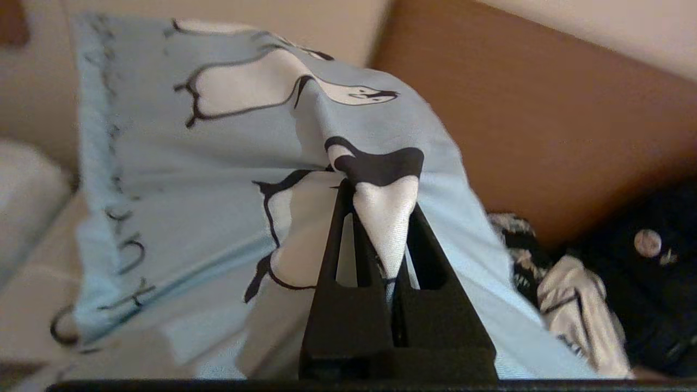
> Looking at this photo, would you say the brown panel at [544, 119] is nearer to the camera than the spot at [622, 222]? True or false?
True
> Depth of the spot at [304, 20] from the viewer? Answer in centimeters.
Roughly 58.2 centimeters
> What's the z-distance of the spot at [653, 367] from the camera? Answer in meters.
Roughly 0.769 meters
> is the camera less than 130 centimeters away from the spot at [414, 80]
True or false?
True
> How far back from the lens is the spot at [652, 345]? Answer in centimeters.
Roughly 73.7 centimeters
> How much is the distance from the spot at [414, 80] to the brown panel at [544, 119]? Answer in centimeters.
Roughly 27.9 centimeters
